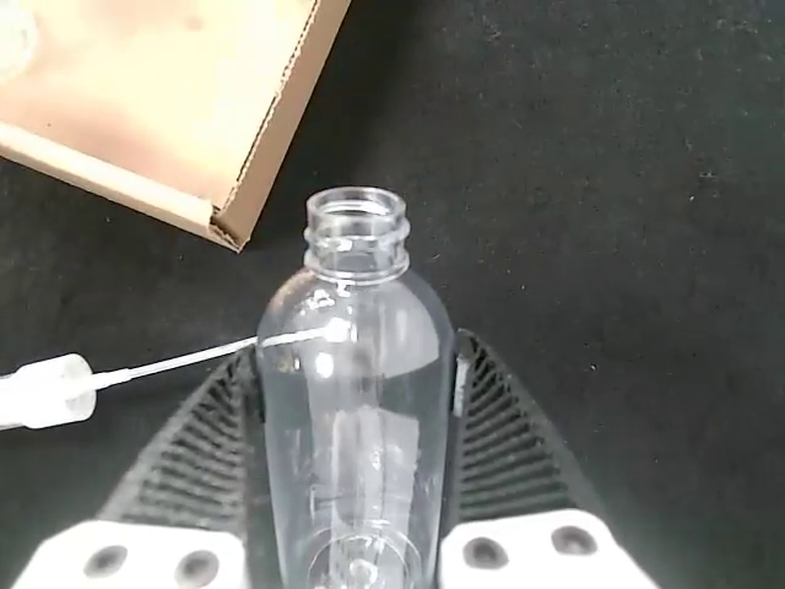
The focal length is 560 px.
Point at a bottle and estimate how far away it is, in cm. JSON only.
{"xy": [356, 371], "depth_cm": 11.6}
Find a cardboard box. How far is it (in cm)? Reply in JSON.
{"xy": [160, 104], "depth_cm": 20.9}
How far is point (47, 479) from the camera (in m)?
0.196
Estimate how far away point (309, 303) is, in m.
0.120
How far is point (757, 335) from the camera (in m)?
0.210
